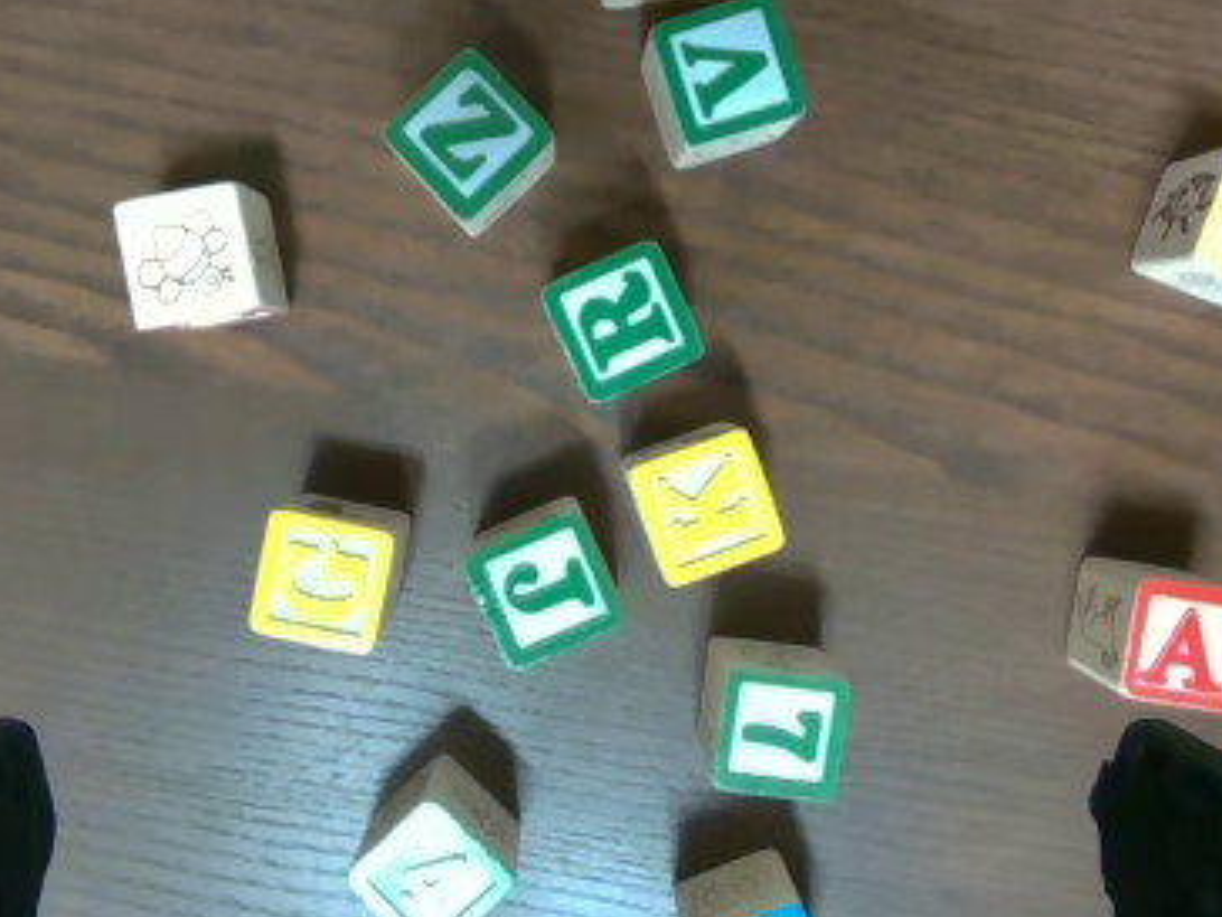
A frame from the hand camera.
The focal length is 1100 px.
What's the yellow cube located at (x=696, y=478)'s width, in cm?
That'd be about 3.1 centimeters.
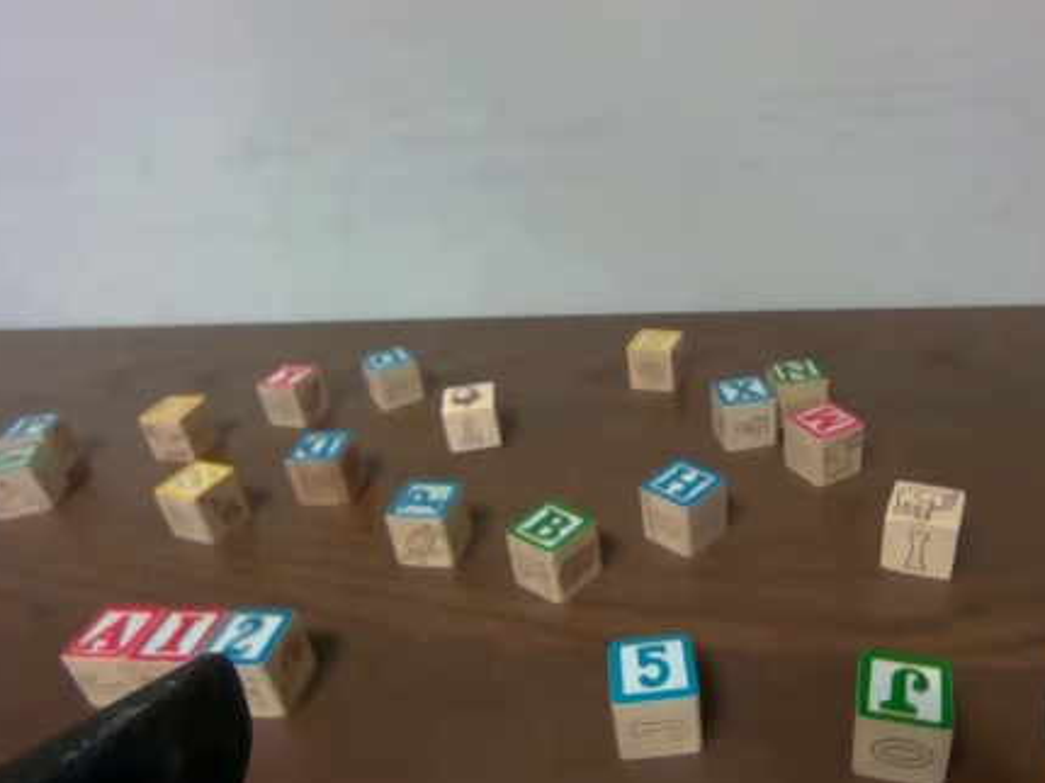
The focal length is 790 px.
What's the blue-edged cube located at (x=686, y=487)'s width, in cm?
That'd be about 3.9 centimeters.
